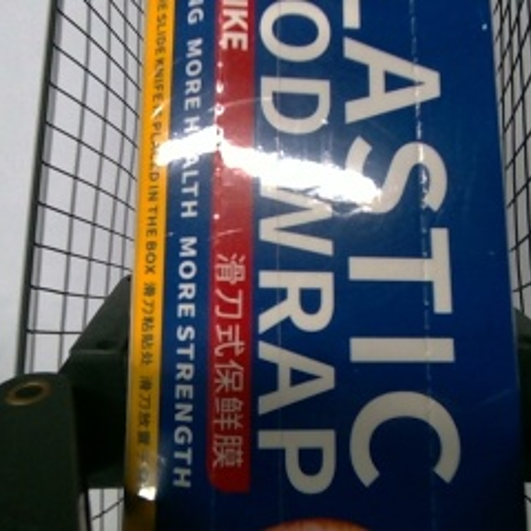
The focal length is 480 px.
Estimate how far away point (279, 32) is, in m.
0.065
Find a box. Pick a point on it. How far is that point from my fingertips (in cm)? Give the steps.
Where the fingertips would meet: at (291, 293), depth ~ 11.2 cm
Box: at (324, 379), depth ~ 6.2 cm
Ahead = object depth - fingertip depth = 6.2 - 11.2 = -5.0 cm
Right of the fingertips ~ 0.0 cm
Down from the fingertips ~ 0.8 cm
Straight-line distance = sqrt(ahead**2 + right**2 + down**2) = sqrt((-5.0)**2 + 0.0**2 + 0.8**2) = 5.1 cm
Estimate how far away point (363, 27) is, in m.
0.065
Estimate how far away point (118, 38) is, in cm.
23.5
